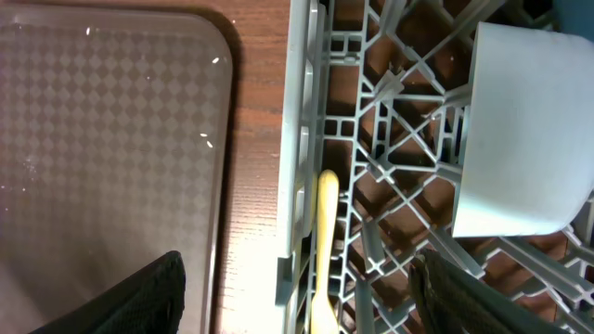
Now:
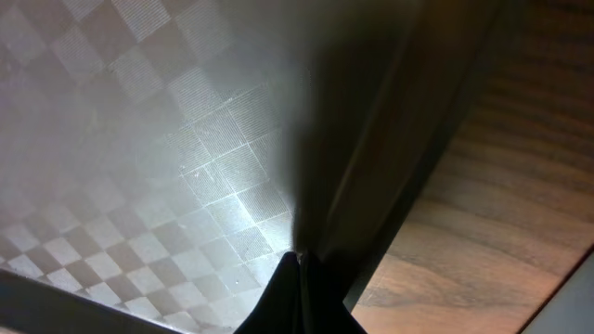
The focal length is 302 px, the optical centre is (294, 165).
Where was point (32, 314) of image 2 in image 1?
out of view
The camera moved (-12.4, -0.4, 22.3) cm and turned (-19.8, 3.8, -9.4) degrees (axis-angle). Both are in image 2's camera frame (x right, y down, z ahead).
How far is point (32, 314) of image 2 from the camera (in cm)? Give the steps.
In image 1: out of view, so can't triangulate
Depth ≈ 13.4 cm
